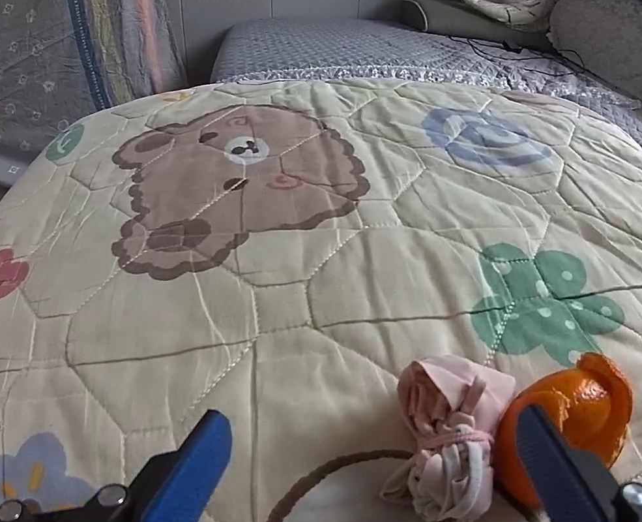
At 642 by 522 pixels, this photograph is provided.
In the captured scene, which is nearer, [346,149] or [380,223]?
[380,223]

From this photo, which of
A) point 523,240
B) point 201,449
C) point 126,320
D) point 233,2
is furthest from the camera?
point 233,2

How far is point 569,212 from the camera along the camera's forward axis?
246mm

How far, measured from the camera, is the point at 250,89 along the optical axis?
41.7 cm

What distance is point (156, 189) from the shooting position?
0.278 meters

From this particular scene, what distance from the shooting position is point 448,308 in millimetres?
190

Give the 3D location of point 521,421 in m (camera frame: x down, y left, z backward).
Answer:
(0.045, -0.056, -0.096)

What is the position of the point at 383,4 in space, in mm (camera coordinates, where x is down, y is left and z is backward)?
(-1219, -247, -1594)

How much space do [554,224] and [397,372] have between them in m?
0.162

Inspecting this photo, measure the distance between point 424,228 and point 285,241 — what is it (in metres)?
0.082

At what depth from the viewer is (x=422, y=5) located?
4.638ft

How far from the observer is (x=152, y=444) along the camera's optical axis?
14.2 centimetres

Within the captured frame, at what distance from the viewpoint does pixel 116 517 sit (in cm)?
6.1

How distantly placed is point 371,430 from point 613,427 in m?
0.100

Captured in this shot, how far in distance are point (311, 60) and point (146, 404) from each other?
3.144ft

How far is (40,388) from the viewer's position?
16.0cm

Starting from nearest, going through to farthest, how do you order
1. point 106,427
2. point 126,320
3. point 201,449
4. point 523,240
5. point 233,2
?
point 201,449 → point 106,427 → point 126,320 → point 523,240 → point 233,2

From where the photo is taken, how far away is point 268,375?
0.166m

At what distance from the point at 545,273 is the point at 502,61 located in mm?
1224

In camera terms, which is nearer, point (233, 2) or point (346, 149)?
point (346, 149)

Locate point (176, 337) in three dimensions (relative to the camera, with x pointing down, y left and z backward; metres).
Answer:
(0.035, 0.070, -0.181)

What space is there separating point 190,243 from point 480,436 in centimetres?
18.5

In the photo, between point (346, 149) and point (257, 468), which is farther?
point (346, 149)
